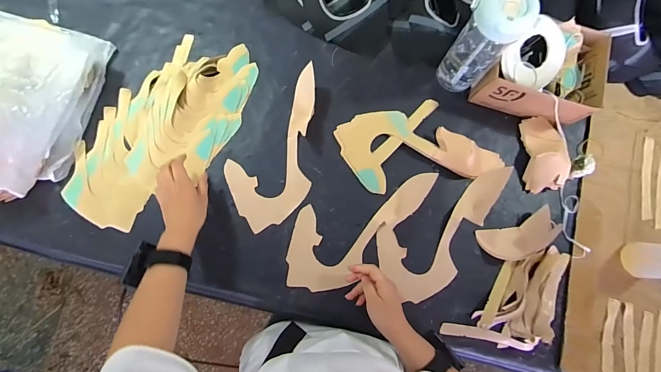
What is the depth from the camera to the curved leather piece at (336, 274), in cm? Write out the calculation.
Edge pixels: (287, 285), (437, 173)
True size parallel to the image plane: about 34.4 cm
Size in pixels = sqrt((437 - 287)^2 + (285 - 173)^2) = 187 px
Focal length: about 310 px
Depth = focal length * true size / size in pixels = 310 * 34.4 / 187 = 57.0 cm
